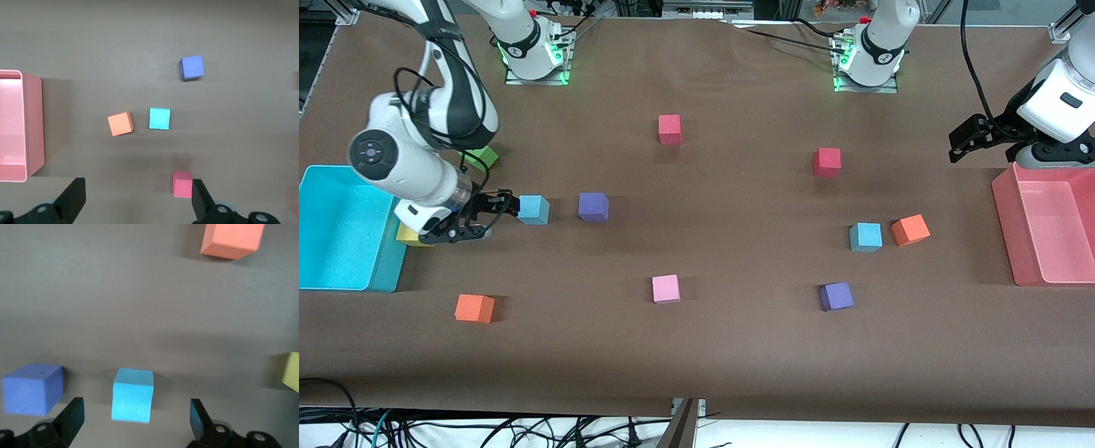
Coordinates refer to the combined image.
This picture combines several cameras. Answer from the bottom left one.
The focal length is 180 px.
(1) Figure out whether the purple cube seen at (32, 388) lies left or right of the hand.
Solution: left
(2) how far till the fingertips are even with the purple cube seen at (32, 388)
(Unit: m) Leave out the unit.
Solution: 0.102
